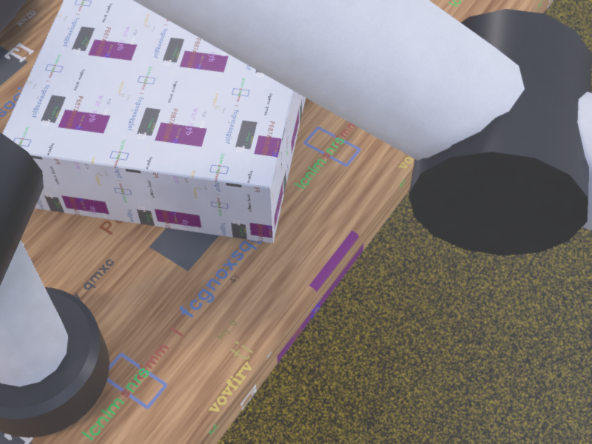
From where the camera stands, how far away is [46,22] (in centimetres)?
63.5

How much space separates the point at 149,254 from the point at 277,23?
0.316 m

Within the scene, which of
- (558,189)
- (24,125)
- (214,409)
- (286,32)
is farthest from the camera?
(24,125)

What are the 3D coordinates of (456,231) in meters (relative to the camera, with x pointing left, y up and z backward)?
(-0.055, -0.003, -0.302)

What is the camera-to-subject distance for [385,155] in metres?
0.567

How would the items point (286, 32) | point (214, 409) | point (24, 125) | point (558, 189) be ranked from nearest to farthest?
point (286, 32), point (558, 189), point (214, 409), point (24, 125)

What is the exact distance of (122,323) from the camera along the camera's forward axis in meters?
0.502

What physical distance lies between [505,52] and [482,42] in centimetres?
1.8

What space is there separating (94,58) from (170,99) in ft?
0.195

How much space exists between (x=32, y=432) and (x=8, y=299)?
4.18 inches

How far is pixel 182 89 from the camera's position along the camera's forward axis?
0.522 meters

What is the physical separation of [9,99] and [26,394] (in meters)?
0.236

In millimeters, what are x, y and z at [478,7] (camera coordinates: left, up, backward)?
(-133, 156, -640)

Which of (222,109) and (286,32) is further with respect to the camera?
(222,109)

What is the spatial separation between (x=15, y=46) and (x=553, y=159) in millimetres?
464

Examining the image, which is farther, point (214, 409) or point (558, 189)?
point (214, 409)

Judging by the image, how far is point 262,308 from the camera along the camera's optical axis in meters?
0.507

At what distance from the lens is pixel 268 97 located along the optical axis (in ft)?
1.699

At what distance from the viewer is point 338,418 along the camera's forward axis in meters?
1.245

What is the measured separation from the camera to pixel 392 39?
245 millimetres

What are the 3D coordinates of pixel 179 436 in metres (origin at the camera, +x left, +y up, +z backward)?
(0.062, -0.113, -0.465)

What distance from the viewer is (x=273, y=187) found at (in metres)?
0.495
